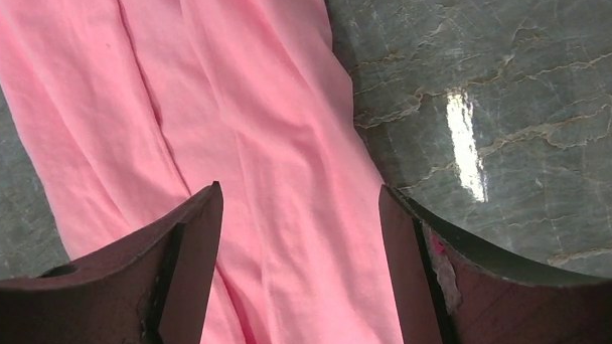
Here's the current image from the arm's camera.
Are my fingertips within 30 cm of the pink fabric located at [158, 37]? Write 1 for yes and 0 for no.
1

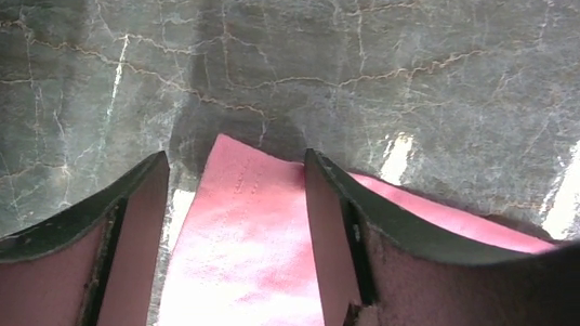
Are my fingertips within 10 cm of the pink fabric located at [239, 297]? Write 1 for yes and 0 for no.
1

